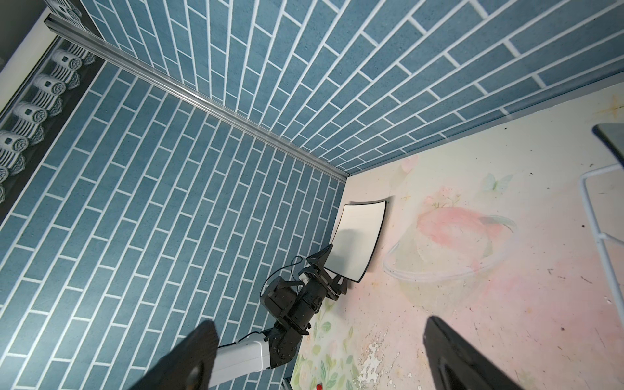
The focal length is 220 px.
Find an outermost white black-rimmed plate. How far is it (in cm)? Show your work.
Location: (356, 237)
Opposite edges: (342, 276), (367, 203)
Span in the image = sqrt((367 - 342)^2 + (276 - 203)^2) = 77 px
Physical span: about 22.6 cm
Depth = focal length * physical span / span in the image = 220 * 22.6 / 77 = 64.6 cm
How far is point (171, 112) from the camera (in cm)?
69.4
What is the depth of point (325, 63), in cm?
45.1
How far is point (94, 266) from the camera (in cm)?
58.6
